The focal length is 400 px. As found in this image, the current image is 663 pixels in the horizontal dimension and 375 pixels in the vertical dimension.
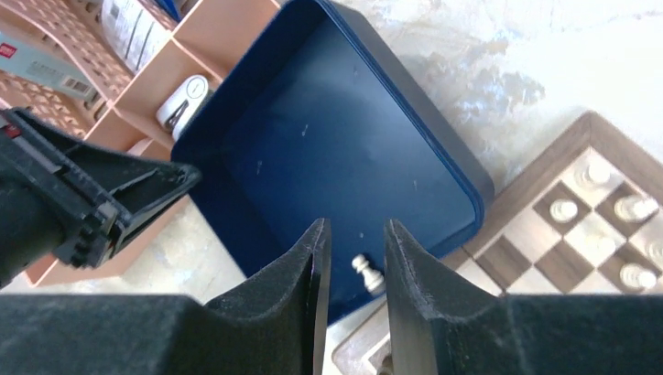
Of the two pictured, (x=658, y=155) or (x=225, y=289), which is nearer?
(x=658, y=155)

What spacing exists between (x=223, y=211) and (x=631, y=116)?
1.107 feet

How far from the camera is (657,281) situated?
0.258m

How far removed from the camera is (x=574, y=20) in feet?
1.041

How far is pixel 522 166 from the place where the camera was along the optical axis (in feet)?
1.046

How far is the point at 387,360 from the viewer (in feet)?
1.025

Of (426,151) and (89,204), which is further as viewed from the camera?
(426,151)

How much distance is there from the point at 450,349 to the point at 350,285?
27.9 cm

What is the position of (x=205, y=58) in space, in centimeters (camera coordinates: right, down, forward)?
(-11.4, -11.8, 36.8)

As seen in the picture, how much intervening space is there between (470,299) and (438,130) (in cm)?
17.4

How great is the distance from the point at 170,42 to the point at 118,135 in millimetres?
103

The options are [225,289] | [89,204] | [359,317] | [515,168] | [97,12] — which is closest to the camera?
[89,204]

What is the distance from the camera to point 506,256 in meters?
0.293

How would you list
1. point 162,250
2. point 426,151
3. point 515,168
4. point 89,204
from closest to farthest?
point 89,204 < point 426,151 < point 515,168 < point 162,250

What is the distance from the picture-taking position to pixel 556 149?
290 mm

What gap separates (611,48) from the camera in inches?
12.03

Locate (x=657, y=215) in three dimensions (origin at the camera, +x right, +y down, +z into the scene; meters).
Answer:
(0.231, 0.020, 0.263)

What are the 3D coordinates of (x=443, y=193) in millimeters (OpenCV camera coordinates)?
(81, 4, 281)

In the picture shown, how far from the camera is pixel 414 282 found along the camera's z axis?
3.34 inches

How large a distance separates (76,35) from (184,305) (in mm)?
505

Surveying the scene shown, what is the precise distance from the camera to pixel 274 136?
0.340 metres

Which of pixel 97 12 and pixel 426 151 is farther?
pixel 97 12

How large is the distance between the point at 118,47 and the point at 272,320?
50.1 centimetres
